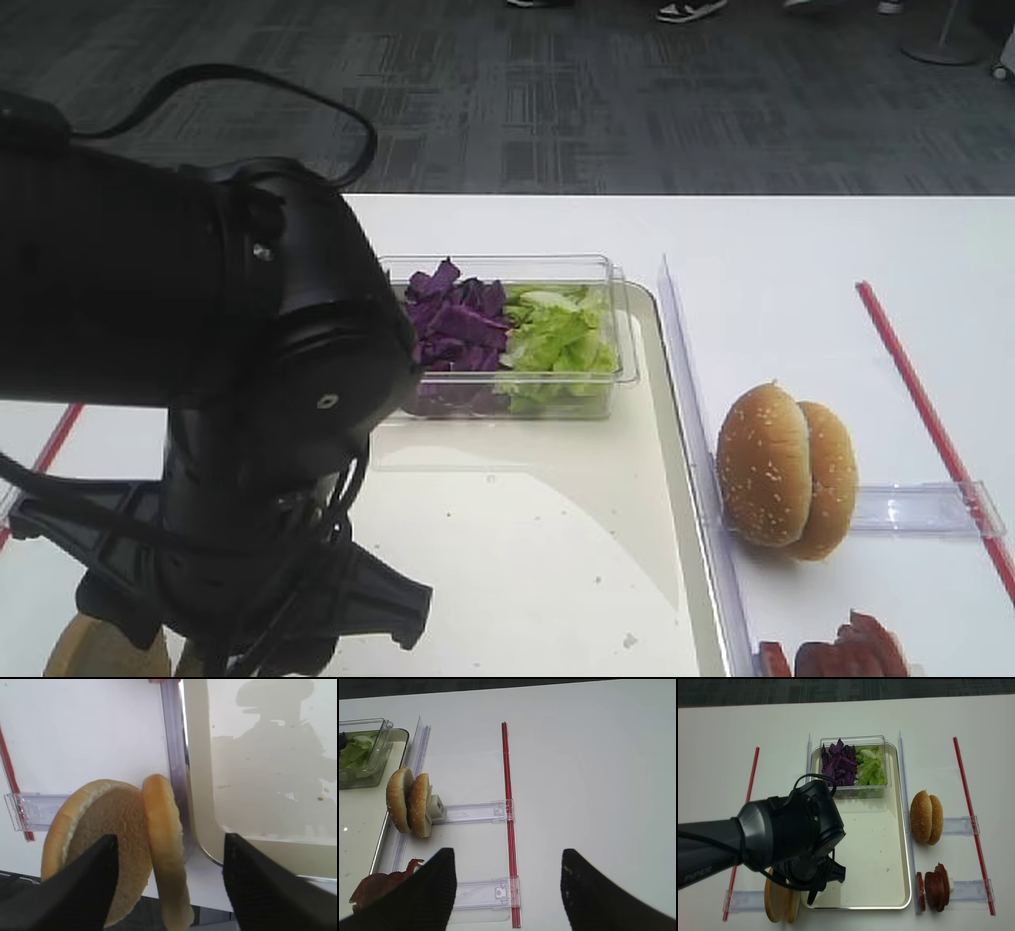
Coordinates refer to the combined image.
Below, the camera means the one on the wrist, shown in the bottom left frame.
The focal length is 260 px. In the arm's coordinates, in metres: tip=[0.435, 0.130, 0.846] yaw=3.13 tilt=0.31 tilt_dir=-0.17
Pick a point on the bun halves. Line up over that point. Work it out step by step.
Bun halves: pixel (131, 847)
Where the gripper would land: (171, 852)
Offset right in the image ≈ -0.038 m
Offset up in the image ≈ -0.024 m
Image right, in the arm's axes = (cos(yaw), sin(yaw)) = (cos(3.13), sin(3.13)) = (-1.000, 0.012)
Image up, in the arm's axes = (-sin(yaw), cos(yaw)) = (-0.012, -1.000)
Move = offset right · image right + offset up · image up = -0.038 · (-1.000, 0.012) + (-0.024) · (-0.012, -1.000) = (0.038, 0.024) m
New position = tip + move = (0.435, 0.130) + (0.038, 0.024) = (0.473, 0.154) m
Length of the move = √(0.038² + 0.024²) = 0.045 m
Lined up to begin with (within 0.02 m)? 0.045 ≥ 0.02, so no
